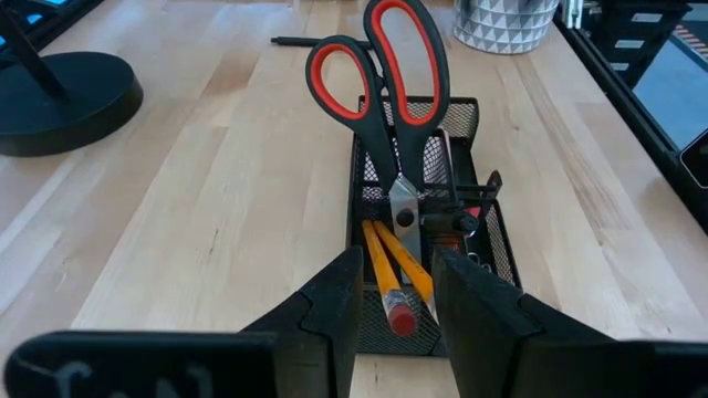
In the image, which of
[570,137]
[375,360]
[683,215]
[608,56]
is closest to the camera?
[375,360]

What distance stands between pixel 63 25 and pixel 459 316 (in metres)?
0.665

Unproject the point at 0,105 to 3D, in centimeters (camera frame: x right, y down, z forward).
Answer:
(-34.4, -9.3, 34.3)

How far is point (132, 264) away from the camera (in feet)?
0.856

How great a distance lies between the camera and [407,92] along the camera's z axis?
0.418 meters

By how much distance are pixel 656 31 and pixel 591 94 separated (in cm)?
36.0

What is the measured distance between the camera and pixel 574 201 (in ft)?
1.026

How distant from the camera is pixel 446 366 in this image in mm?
222

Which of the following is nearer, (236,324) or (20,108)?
(236,324)

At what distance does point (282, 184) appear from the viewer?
31.9cm

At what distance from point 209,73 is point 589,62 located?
0.490m

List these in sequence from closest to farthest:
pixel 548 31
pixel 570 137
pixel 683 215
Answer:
pixel 683 215
pixel 570 137
pixel 548 31

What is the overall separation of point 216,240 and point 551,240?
265 millimetres

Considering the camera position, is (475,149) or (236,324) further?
(475,149)

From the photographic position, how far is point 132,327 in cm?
23.0

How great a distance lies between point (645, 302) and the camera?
0.824ft

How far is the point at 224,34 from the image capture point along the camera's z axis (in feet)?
1.653

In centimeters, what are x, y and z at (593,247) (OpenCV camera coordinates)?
(18.7, 3.6, 28.1)

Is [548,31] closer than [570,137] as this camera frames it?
No

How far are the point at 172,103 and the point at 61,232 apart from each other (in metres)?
0.180

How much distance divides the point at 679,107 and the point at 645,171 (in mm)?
1919

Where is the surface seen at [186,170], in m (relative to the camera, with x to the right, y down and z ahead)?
(-0.156, -0.028, 0.327)

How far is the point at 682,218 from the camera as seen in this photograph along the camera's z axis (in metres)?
0.302
